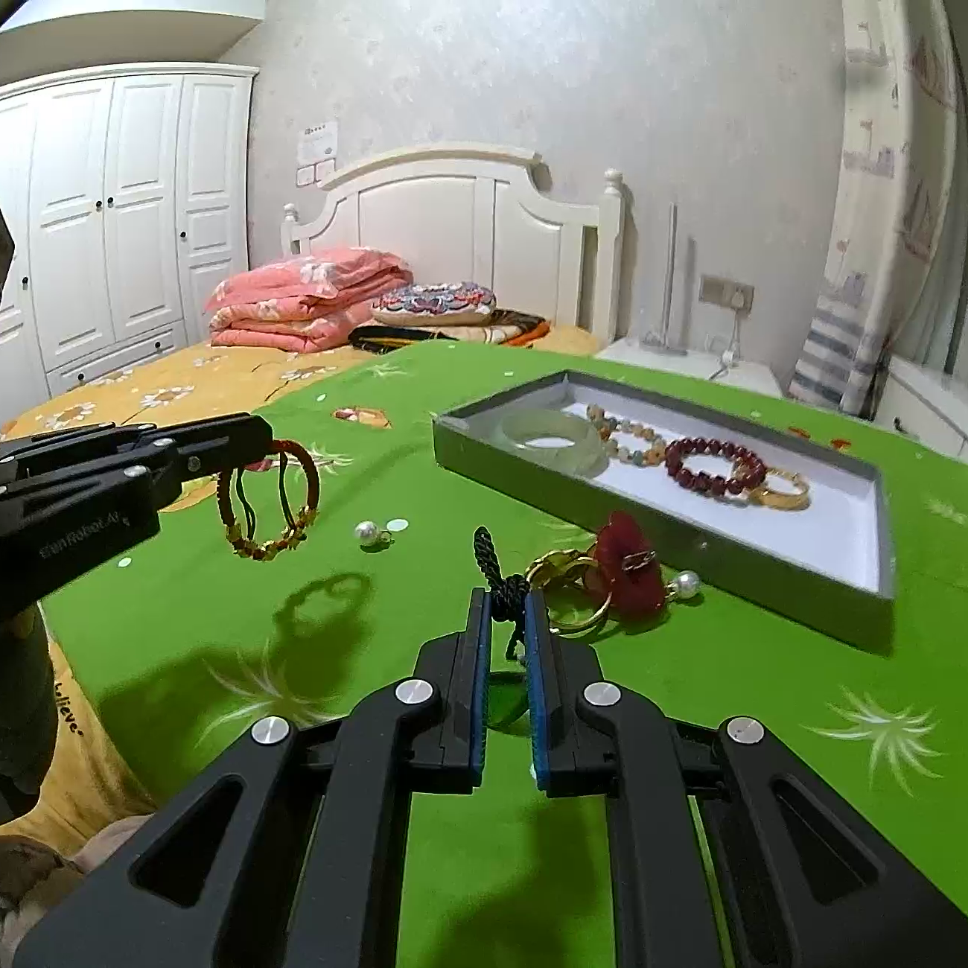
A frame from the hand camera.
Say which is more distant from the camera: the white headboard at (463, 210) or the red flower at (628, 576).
The white headboard.

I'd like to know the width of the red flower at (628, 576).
3.3cm.

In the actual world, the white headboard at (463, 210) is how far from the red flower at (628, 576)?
163.6cm.

